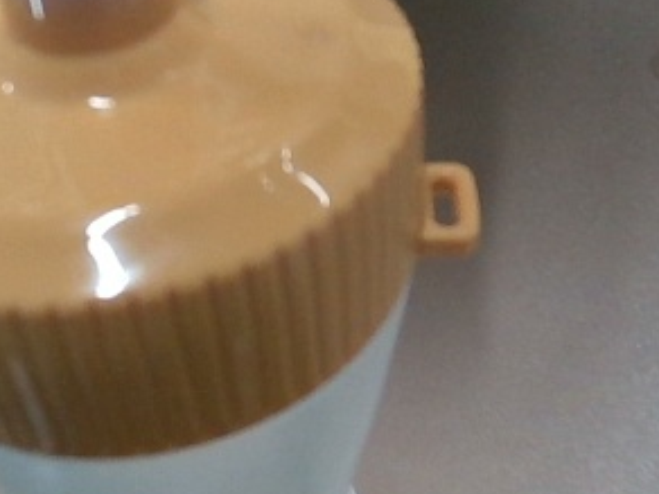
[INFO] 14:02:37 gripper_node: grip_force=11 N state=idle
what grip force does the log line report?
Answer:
The log reports a grip force of 11 N.
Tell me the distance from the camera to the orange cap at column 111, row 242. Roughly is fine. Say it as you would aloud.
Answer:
six centimetres
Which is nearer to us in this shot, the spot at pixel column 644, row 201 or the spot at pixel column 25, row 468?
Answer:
the spot at pixel column 25, row 468
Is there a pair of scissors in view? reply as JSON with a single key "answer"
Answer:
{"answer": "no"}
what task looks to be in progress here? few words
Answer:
Possibly approaching a lidded container
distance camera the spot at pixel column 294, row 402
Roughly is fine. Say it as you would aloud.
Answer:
seven centimetres
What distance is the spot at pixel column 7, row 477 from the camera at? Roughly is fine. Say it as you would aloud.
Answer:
seven centimetres
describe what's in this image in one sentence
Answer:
A close-up of a pale bottle or container with a glossy orange ribbed lid that has a small loop on its side, against a plain grey surface.
